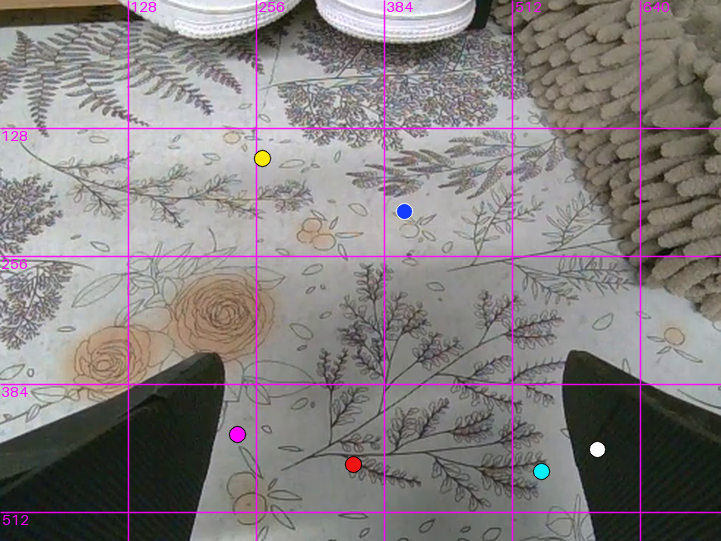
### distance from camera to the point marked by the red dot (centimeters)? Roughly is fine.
19 centimetres.

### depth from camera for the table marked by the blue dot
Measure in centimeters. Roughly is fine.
24 centimetres.

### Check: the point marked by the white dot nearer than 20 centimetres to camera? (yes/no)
Yes.

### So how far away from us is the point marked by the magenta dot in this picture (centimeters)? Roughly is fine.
19 centimetres.

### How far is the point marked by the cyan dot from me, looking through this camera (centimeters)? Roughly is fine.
19 centimetres.

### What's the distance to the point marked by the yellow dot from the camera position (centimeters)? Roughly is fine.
26 centimetres.

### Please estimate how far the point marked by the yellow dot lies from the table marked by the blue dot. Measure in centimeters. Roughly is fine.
7 centimetres.

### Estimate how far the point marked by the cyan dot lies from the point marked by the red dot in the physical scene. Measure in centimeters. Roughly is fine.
6 centimetres.

